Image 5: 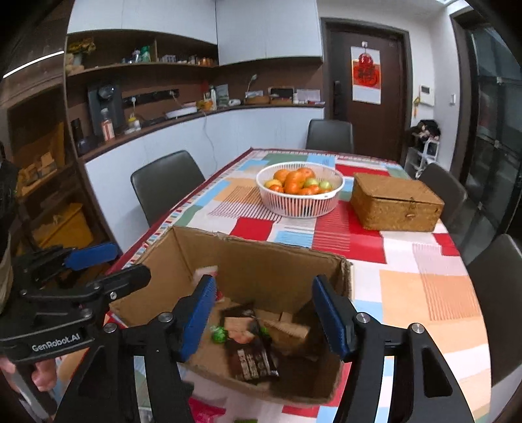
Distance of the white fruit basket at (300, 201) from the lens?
The depth is 48.3 cm.

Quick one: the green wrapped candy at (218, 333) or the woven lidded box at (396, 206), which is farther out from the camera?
Looks like the woven lidded box.

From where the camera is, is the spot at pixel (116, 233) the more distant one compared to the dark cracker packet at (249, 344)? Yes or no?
Yes

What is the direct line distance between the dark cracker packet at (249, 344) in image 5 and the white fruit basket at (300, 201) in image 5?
My estimate is 34.6 cm.

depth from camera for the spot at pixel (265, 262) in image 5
It's roughly 23.8 cm from the lens.

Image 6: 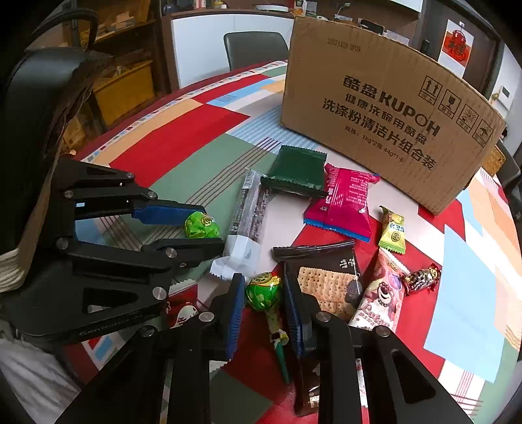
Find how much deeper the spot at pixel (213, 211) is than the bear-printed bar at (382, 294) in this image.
6.0 cm farther.

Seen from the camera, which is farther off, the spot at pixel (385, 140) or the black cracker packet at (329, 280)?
The spot at pixel (385, 140) is farther.

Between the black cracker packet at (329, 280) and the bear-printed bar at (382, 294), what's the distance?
Roughly 3.7 cm in a straight line.

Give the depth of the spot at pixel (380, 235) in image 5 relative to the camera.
The camera is 44.2 cm from the spot at pixel (380, 235) in image 5.

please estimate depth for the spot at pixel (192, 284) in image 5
The depth is 32.0 cm.

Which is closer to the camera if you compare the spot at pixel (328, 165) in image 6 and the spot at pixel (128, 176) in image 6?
The spot at pixel (128, 176) in image 6 is closest.

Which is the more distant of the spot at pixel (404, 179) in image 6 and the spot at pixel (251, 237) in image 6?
The spot at pixel (404, 179) in image 6 is further.

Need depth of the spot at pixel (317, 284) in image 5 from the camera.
Maybe 10.9 cm.

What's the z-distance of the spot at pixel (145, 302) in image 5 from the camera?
21.7 cm.

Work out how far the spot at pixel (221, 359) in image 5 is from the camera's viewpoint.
Roughly 23.6 cm.

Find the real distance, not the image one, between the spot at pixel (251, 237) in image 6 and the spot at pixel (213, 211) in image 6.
Close to 4.8 cm.

